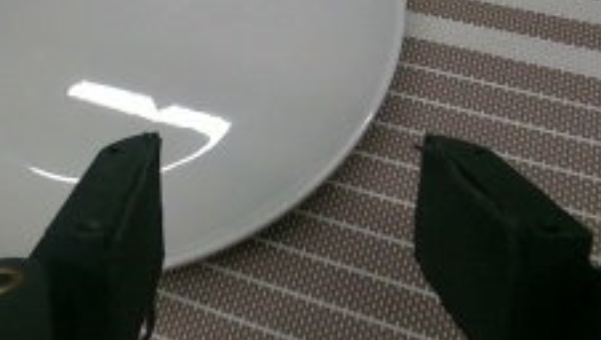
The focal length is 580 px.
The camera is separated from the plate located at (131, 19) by 22 cm.
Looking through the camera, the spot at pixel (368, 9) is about 20 cm away.
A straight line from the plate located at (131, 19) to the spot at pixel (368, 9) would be 9 cm long.
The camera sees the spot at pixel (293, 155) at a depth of 18 cm.
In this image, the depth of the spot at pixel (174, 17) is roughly 22 cm.
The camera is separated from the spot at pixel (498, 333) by 8 cm.
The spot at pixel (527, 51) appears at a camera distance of 21 cm.
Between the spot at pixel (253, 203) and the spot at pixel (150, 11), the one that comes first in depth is the spot at pixel (253, 203).
